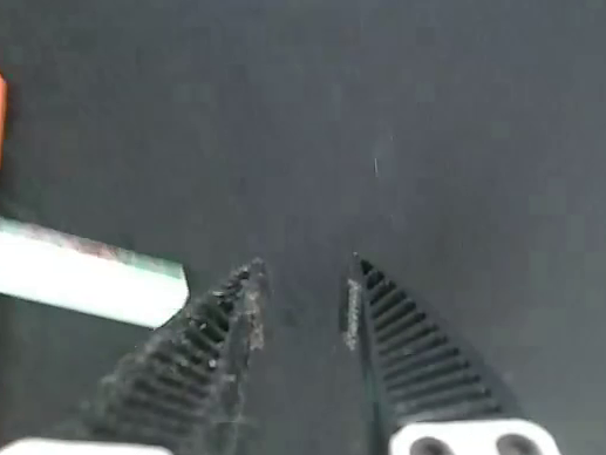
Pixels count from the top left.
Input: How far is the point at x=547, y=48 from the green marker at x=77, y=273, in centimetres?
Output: 19.0cm.
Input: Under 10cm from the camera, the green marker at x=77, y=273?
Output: No.
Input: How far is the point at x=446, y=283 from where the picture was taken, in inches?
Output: 8.9in.
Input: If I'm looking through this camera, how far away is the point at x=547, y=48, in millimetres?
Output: 202mm.
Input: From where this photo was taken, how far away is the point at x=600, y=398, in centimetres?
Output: 27.3cm.
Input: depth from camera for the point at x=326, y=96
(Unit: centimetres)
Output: 18.5cm.
